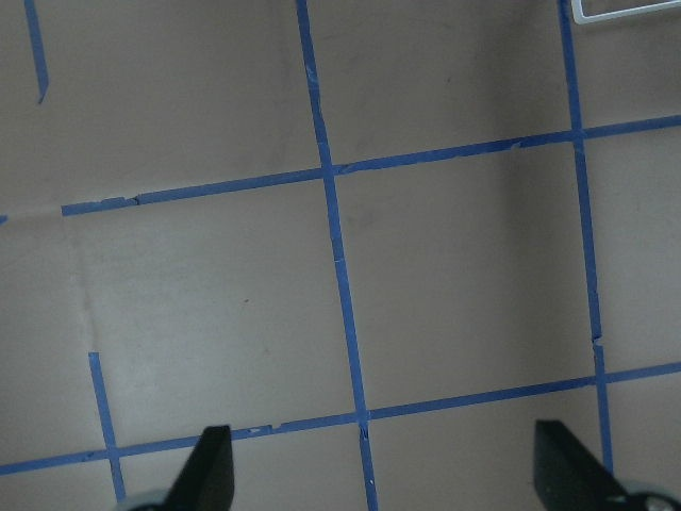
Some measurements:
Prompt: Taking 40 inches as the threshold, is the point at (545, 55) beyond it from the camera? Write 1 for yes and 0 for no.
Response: 0

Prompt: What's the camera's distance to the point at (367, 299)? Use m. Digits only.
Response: 0.475

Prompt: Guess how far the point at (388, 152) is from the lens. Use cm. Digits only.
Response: 46.2

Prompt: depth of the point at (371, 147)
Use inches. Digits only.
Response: 18.2

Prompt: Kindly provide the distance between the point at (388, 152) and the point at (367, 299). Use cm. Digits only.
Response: 14.0

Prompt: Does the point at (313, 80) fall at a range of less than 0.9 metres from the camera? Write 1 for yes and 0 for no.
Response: 1

